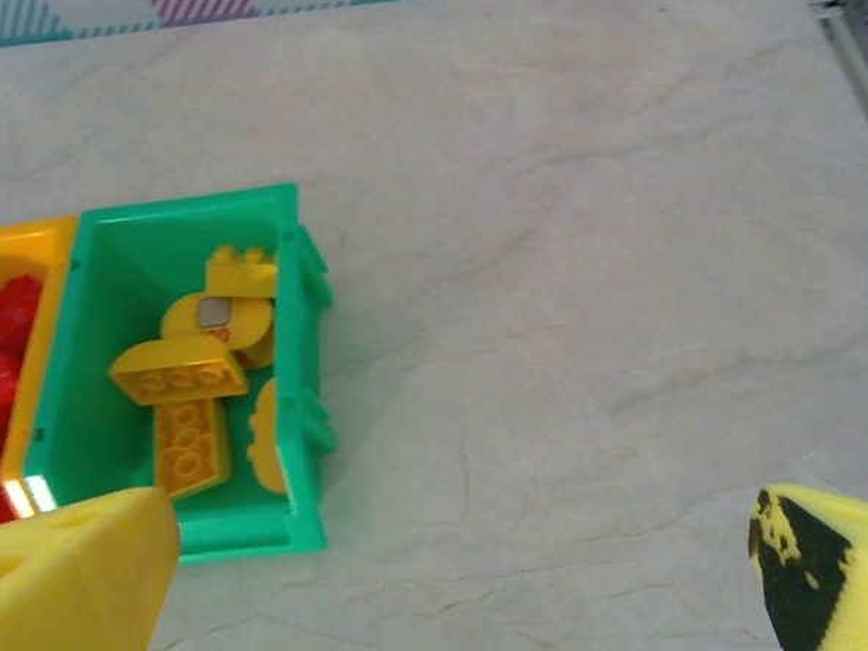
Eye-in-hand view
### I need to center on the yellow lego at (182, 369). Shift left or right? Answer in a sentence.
To line up with the yellow lego at (182, 369), the gripper must shift left.

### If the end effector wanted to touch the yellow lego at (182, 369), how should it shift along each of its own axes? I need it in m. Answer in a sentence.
In the end effector's frame, the offset from the fingertips to the yellow lego at (182, 369) is 0.144 metres to the left, 0.094 metres down and 0.186 metres forward.

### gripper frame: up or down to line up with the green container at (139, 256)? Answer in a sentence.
In the tool frame, pointing straight at the green container at (139, 256) requires the gripper to move down.

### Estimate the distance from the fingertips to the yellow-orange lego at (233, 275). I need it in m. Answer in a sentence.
Measured from the fingertips, the yellow-orange lego at (233, 275) is 0.260 metres away.

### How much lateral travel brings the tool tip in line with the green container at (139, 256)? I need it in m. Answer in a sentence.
I need to move sideways to line up with the green container, and the move is 0.180 metres to the left.

